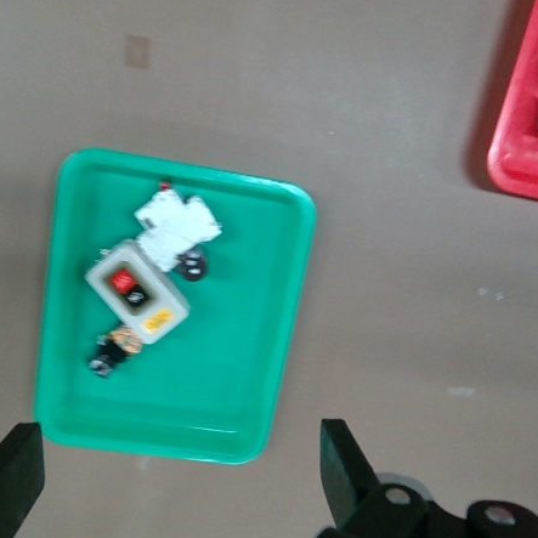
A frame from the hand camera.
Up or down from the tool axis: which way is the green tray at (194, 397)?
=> down
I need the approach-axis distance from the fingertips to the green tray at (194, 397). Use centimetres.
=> 37.4
